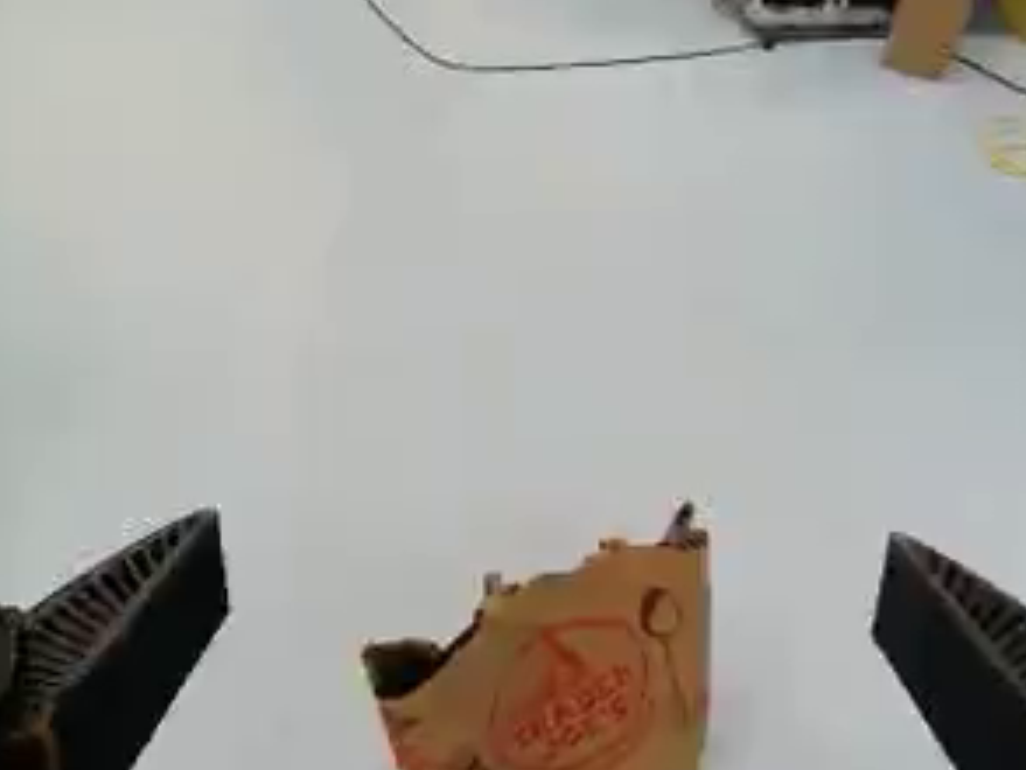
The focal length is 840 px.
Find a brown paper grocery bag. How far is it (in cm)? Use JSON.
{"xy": [565, 712], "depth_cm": 84.0}
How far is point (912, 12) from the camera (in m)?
2.49
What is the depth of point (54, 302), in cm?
160.2
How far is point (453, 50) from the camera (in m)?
2.60
